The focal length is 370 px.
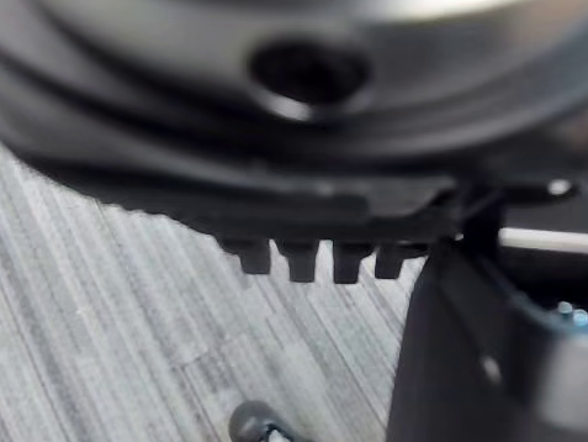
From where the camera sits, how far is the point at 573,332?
0.033 meters

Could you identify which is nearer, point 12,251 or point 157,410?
point 157,410

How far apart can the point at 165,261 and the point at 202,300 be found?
0.247 ft

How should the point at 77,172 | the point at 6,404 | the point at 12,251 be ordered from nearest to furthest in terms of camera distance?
the point at 77,172, the point at 6,404, the point at 12,251

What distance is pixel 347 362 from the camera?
0.485 metres

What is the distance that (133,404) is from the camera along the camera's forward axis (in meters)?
0.459

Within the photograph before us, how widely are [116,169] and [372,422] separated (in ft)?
1.640

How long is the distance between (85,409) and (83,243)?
0.695 ft

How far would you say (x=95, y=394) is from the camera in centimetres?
46.2

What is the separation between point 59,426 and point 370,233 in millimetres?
543

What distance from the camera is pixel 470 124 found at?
0.041 metres

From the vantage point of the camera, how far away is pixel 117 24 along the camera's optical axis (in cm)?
6.1

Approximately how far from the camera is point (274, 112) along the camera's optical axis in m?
0.059

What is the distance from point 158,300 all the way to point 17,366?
0.173m

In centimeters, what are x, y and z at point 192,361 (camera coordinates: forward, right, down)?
(48.0, -13.2, 18.5)

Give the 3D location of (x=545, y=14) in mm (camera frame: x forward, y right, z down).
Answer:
(52, 36, -30)

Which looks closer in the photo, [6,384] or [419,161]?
[419,161]

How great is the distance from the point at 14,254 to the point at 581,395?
62.4 centimetres

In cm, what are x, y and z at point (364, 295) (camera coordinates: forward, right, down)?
(52.3, 10.3, 11.1)

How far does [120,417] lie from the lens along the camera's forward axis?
0.452 m

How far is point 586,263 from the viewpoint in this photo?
0.134 feet

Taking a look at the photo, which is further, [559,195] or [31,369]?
[31,369]

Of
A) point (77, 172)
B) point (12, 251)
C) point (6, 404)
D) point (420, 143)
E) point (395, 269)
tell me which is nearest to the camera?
point (420, 143)
